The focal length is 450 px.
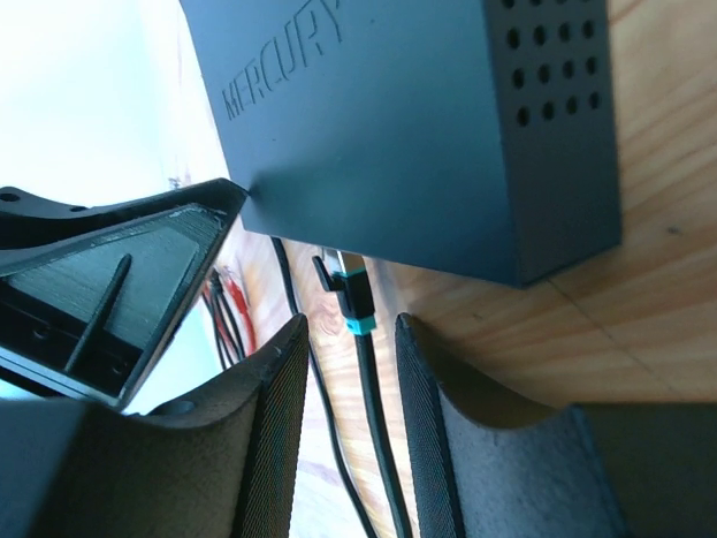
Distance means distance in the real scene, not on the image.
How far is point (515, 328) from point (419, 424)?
32mm

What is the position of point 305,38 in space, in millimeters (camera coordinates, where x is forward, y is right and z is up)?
(96, -11, 50)

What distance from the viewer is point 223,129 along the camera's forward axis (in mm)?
177

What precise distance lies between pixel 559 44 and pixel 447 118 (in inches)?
0.71

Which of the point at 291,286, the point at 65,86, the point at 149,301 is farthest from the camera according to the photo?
the point at 65,86

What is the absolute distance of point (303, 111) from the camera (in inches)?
4.27

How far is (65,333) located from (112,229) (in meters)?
0.048

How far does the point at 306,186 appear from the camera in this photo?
0.121m

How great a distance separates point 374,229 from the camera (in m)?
0.096

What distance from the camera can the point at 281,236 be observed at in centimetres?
15.7

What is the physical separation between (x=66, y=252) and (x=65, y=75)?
0.423 meters

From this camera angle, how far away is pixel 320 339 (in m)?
0.236

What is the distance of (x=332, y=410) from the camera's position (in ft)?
0.843

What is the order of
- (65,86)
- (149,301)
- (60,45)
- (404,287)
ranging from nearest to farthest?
(404,287) < (149,301) < (60,45) < (65,86)

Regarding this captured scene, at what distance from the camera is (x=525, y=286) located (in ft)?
0.211

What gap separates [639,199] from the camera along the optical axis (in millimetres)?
70

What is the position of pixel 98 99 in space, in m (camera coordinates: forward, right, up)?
(0.513, -0.303, 0.197)

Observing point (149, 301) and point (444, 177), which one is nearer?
point (444, 177)

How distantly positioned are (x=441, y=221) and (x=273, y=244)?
0.640 feet

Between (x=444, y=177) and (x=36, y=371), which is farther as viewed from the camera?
(x=36, y=371)

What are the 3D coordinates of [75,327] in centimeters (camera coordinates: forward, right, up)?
(16.7, -10.8, -2.2)

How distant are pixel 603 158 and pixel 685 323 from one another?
0.029 meters

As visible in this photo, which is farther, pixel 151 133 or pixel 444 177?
pixel 151 133
